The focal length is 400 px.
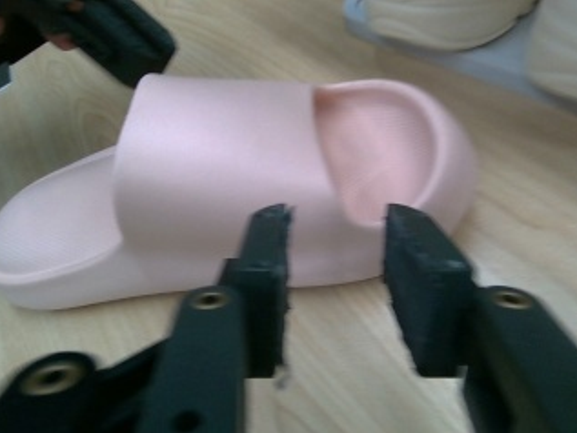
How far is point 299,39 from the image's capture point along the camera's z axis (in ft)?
0.930

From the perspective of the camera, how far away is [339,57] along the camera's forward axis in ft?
0.848

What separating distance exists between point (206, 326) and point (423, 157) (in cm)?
12.6

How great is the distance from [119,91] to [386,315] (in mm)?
276

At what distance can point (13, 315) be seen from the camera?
22.7 cm

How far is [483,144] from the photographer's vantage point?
0.189 m

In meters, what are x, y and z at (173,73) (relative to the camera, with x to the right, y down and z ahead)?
(-0.089, -0.111, 0.310)

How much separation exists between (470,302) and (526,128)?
0.151 meters

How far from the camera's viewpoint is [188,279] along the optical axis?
0.600 ft

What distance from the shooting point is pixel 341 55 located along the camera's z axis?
0.259m

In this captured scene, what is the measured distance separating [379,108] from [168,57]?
0.112 m

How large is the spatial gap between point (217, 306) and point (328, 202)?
84 mm

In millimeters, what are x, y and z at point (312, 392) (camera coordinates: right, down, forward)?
(9, 69, 155)

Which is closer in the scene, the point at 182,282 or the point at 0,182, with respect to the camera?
the point at 182,282

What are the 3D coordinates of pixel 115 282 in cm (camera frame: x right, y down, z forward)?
(-8.3, 3.2, 19.2)

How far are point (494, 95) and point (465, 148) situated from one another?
0.203ft

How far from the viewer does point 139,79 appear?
20.0 centimetres

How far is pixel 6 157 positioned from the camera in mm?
322

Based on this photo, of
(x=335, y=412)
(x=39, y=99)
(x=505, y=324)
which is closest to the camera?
(x=505, y=324)

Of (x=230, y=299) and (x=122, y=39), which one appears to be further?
(x=122, y=39)

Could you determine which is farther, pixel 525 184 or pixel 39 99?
pixel 39 99

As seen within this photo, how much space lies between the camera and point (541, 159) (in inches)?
6.90

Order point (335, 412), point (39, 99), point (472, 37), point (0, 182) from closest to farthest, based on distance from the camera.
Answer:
1. point (335, 412)
2. point (472, 37)
3. point (0, 182)
4. point (39, 99)
